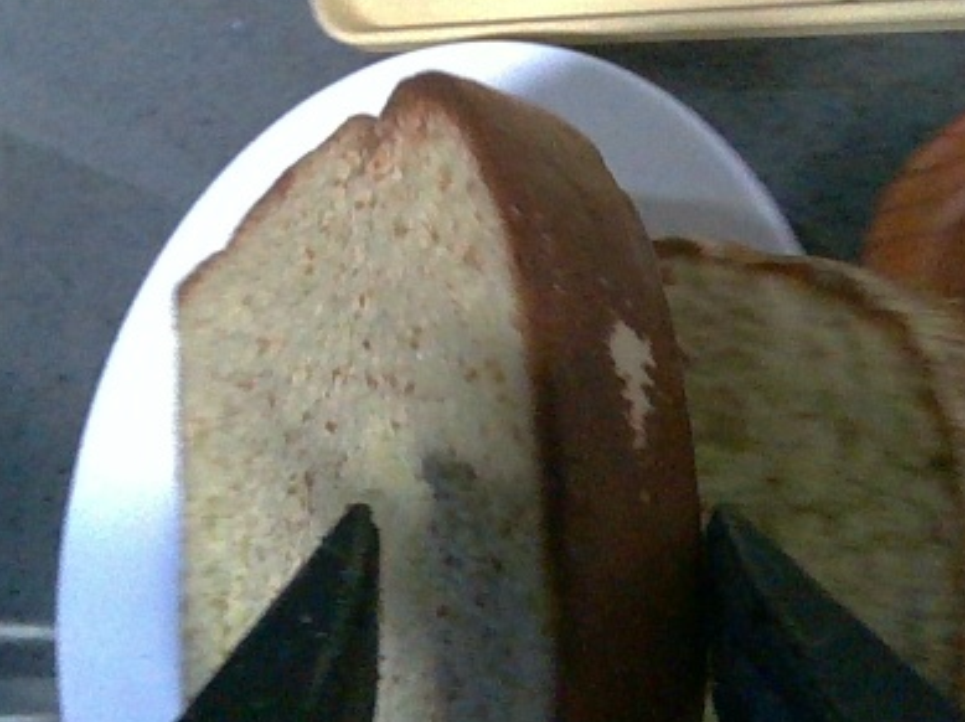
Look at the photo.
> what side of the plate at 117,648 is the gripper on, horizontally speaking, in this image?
right
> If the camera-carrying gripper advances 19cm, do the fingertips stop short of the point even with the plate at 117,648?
no
